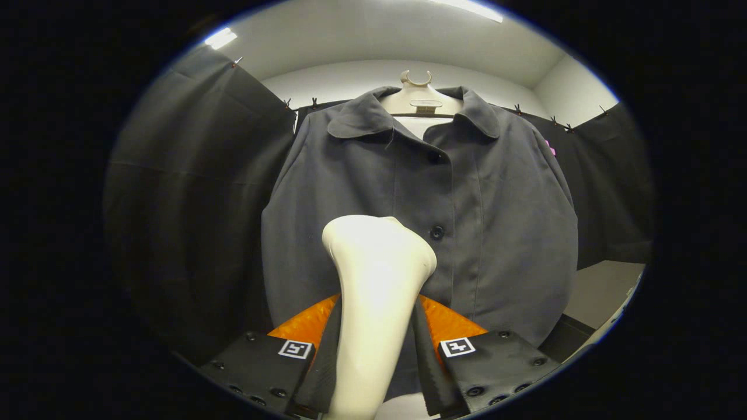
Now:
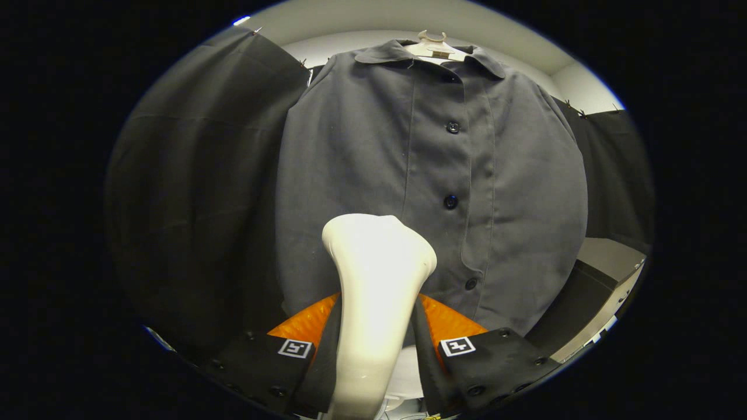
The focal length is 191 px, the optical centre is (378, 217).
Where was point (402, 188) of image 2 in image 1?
hidden
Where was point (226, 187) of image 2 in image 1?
[218, 246]
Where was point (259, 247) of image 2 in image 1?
[255, 302]
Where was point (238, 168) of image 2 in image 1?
[228, 226]
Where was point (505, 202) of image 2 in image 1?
[490, 297]
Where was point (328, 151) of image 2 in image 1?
[308, 263]
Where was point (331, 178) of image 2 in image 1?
[315, 291]
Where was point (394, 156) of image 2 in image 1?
hidden
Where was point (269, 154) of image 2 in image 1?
[259, 209]
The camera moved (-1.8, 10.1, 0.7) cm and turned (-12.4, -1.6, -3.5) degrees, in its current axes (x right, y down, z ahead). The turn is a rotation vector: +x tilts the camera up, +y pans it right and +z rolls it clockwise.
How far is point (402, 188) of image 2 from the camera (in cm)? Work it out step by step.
In image 1: hidden, so can't triangulate
Depth by eye ≈ 21.3 cm
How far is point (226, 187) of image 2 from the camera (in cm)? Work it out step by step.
In image 1: (218, 246)
Lens distortion: too large to triangulate
Depth by eye ≈ 53.7 cm
